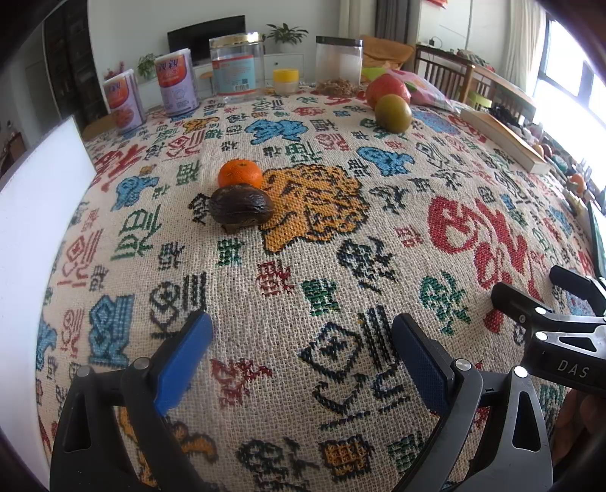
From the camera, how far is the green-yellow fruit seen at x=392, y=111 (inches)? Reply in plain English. The range from the camera to the green-yellow fruit seen at x=392, y=111 is 9.1 in.
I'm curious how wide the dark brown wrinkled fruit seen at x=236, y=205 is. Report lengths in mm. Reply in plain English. The real-world width of the dark brown wrinkled fruit seen at x=236, y=205 is close to 37 mm.
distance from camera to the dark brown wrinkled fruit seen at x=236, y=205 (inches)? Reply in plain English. From the viewpoint of this photo, the dark brown wrinkled fruit seen at x=236, y=205 is 5.1 in away.
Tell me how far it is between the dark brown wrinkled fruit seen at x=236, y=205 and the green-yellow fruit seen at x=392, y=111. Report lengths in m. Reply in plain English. The distance of the dark brown wrinkled fruit seen at x=236, y=205 from the green-yellow fruit seen at x=392, y=111 is about 0.228 m.
